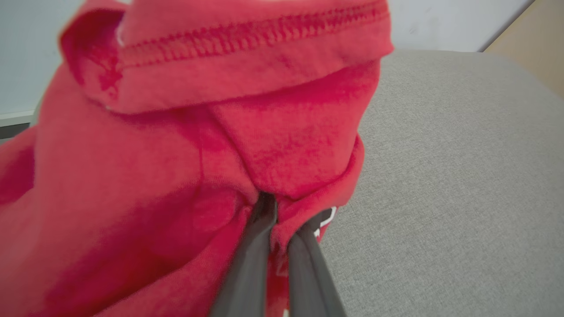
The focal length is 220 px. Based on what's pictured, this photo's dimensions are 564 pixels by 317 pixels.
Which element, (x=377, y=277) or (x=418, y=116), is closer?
(x=377, y=277)

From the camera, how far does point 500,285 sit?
0.149 meters

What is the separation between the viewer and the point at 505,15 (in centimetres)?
58.9

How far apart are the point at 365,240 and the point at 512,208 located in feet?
0.513

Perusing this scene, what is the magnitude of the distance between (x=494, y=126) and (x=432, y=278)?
0.221 meters

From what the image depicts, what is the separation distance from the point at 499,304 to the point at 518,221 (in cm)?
8.6

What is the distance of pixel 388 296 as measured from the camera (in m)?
0.137

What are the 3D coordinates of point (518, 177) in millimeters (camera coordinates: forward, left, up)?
(208, -244, -2)

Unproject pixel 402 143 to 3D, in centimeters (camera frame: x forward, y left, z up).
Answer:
(20.4, -11.6, 3.1)

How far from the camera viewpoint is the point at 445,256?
6.07 inches

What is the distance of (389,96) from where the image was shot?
242mm

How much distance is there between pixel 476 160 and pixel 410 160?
3.07 inches

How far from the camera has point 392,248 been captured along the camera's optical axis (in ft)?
0.498

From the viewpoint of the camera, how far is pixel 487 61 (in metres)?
0.349

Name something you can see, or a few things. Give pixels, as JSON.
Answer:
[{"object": "red clothing", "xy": [154, 175]}]

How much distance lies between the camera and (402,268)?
0.146m

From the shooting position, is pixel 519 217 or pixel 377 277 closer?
pixel 377 277

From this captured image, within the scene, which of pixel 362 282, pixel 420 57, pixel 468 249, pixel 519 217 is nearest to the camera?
pixel 362 282
